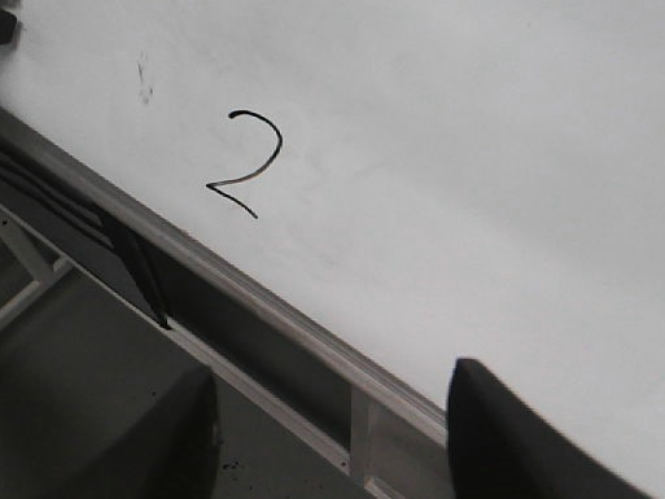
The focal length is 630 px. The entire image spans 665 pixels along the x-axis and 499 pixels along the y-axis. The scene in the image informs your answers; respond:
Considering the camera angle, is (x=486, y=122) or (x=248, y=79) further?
(x=248, y=79)

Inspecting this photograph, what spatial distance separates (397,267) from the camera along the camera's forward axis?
1.090 ft

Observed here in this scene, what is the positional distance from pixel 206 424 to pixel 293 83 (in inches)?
10.18

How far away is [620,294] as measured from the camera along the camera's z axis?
27.6cm

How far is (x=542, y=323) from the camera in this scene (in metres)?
0.299

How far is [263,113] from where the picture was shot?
34.9 centimetres

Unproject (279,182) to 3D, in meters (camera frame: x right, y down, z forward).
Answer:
(-0.030, -0.038, 0.356)

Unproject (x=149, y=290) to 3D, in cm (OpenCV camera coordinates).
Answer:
(-21.0, 4.8, 73.5)

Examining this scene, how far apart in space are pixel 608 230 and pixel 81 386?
1175 millimetres

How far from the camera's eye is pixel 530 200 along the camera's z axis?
0.284m

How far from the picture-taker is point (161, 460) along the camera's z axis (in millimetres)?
82

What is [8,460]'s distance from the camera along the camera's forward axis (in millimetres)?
1182

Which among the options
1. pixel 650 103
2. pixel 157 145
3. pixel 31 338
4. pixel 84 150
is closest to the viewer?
pixel 650 103

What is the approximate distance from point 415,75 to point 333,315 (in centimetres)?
14.3

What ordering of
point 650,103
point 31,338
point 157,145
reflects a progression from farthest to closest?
point 31,338 → point 157,145 → point 650,103

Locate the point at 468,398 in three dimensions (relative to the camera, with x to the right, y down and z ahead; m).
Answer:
(0.022, 0.024, 0.101)

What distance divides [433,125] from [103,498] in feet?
0.826

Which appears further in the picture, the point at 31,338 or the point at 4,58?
the point at 31,338

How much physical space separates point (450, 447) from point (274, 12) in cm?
27.0

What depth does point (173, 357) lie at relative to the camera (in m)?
1.265

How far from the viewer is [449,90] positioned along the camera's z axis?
0.289 m

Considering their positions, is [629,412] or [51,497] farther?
[629,412]

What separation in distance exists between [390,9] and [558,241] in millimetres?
131
